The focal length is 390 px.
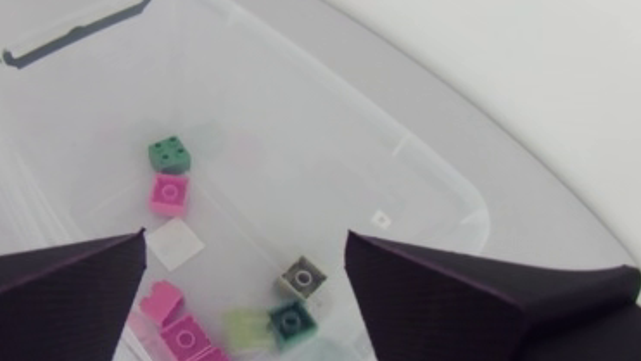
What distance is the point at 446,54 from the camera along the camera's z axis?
21.08 inches

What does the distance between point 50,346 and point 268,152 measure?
0.807 ft

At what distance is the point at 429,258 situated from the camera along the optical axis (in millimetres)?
85

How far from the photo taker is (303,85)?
0.243m

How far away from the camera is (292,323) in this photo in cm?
29.8

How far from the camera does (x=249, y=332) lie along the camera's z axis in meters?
0.294

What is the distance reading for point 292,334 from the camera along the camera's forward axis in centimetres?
29.4

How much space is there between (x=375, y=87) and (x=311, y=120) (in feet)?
0.915

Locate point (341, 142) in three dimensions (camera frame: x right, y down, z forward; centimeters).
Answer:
(1.3, -2.4, 24.6)

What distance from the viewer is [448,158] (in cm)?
47.0

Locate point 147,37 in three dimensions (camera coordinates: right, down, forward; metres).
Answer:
(-0.132, -0.111, 0.269)

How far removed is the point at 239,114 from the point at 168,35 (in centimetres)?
8.8

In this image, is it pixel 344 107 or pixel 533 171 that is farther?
pixel 533 171

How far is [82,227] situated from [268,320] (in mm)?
186

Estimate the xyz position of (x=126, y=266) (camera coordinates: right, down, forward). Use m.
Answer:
(-0.051, 0.025, 0.096)

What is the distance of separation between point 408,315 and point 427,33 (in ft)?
1.722

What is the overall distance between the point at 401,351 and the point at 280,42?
200 mm

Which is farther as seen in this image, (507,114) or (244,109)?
(507,114)

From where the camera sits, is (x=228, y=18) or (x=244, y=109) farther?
(x=244, y=109)

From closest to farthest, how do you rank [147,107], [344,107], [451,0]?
1. [344,107]
2. [147,107]
3. [451,0]

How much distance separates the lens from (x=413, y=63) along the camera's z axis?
1.845ft

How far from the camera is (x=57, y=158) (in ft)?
0.907

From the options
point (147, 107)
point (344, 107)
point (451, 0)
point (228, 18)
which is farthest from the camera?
point (451, 0)
